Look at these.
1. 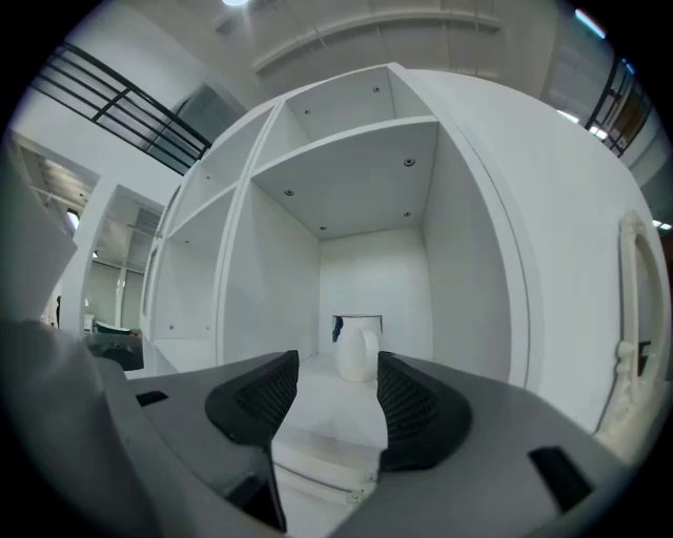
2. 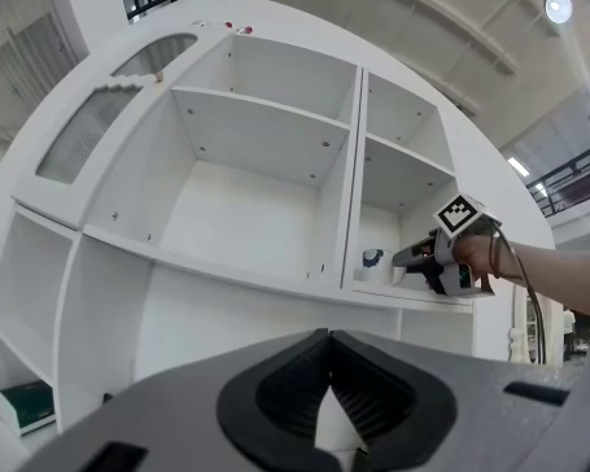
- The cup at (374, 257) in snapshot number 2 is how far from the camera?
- 393 mm
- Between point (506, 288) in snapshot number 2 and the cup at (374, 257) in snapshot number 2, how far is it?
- 866 mm
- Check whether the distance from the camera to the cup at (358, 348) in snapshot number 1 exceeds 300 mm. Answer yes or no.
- no
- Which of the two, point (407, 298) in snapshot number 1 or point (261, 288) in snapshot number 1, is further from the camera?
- point (407, 298) in snapshot number 1
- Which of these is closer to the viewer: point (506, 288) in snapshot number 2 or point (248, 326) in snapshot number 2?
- point (248, 326) in snapshot number 2
